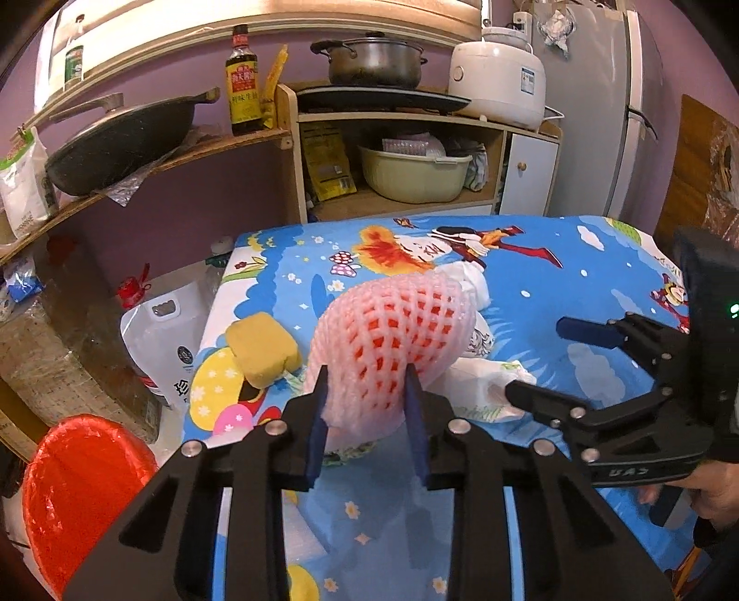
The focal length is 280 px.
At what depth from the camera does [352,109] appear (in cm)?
40.4

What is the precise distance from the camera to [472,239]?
0.438 m

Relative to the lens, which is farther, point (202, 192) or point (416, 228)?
point (202, 192)

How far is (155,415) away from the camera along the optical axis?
2.181ft

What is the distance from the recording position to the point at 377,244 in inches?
16.31

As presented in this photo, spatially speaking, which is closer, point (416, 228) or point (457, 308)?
point (457, 308)

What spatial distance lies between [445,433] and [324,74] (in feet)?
2.637

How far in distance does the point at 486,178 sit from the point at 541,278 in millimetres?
404

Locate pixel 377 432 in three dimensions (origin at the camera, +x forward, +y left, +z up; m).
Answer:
(0.111, -0.004, -0.054)

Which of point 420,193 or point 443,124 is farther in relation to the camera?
point 443,124

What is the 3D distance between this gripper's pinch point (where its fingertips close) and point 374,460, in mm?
92

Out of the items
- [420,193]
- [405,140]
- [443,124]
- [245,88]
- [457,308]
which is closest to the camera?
[457,308]

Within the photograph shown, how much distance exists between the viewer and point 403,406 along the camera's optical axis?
111 mm

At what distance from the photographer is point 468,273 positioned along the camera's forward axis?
282mm

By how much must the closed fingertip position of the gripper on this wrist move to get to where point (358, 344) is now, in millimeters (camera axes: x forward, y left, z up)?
(-25, 3, 20)

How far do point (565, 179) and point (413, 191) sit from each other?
0.631 m

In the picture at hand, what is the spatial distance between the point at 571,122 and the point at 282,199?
944 mm

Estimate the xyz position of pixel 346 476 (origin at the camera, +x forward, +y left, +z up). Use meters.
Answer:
(0.172, 0.015, -0.120)

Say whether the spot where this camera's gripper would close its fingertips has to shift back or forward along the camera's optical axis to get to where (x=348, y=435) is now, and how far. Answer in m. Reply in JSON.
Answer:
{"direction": "back", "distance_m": 0.024}

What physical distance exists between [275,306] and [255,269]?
0.092 m

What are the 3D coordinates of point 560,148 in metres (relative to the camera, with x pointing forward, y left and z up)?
(0.645, -0.602, 0.487)

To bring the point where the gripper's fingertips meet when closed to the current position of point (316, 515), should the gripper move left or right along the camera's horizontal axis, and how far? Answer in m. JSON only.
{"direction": "left", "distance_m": 0.034}

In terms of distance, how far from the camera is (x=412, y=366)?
0.372 ft

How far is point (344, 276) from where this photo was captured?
13.91 inches

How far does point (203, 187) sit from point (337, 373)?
0.734 m

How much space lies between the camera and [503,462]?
0.214 feet

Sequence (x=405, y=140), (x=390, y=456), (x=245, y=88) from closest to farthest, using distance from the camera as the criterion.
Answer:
(x=390, y=456), (x=245, y=88), (x=405, y=140)
